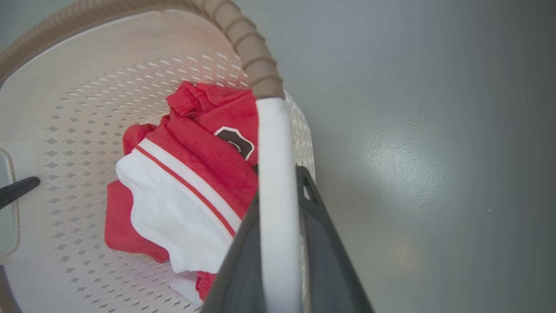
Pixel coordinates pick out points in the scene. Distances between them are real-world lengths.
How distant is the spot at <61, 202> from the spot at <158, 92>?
The straight-line distance between the spot at <158, 92> and the spot at <61, 202> is 6 in.
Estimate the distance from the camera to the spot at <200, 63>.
Along the camera's viewing axis, the spot at <200, 63> is 6 in out.
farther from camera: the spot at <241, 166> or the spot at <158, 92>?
Of the spot at <241, 166> and the spot at <158, 92>, the camera is farther from the spot at <158, 92>.
